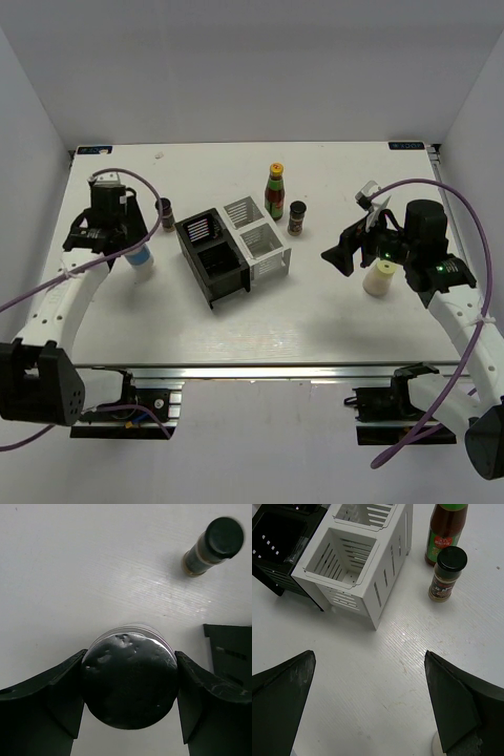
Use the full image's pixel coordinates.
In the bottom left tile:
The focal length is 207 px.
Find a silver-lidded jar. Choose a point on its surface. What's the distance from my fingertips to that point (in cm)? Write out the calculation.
Where the fingertips would meet: at (131, 655), depth ≈ 14.9 cm
Silver-lidded jar: at (129, 685), depth ≈ 11.5 cm
Forward = object depth − fingertip depth = 11.5 − 14.9 = -3.4 cm
Right of the fingertips ≈ 0.0 cm
Down from the fingertips ≈ 1.3 cm
Distance = √(forward² + right² + down²) = √((-3.4)² + 0.0² + 1.3²) = 3.6 cm
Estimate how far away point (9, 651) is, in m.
0.30
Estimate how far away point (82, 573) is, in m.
0.30
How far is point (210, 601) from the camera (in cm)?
31.3
